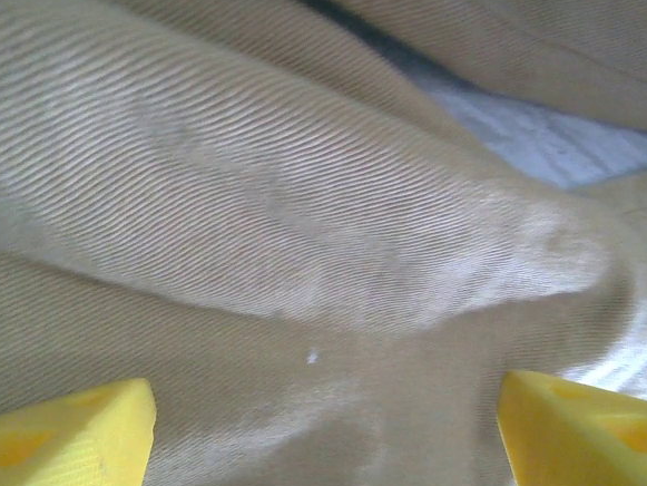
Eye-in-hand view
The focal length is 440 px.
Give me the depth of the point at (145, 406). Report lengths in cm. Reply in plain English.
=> The camera sees the point at (145, 406) at a depth of 9 cm.
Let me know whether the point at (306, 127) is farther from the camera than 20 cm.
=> Nope
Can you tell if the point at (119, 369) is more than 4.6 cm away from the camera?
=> Yep
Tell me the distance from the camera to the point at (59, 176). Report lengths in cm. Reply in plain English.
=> The camera sees the point at (59, 176) at a depth of 9 cm.
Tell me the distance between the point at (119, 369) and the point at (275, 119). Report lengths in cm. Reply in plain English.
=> The Euclidean distance from the point at (119, 369) to the point at (275, 119) measures 7 cm.
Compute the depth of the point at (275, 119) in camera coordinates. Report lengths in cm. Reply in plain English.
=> The distance between the lens and the point at (275, 119) is 9 cm.
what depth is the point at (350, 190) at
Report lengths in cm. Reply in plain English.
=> In this image, the depth of the point at (350, 190) is roughly 11 cm.
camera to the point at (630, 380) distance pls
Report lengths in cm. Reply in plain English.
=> From the lens, the point at (630, 380) is about 19 cm away.
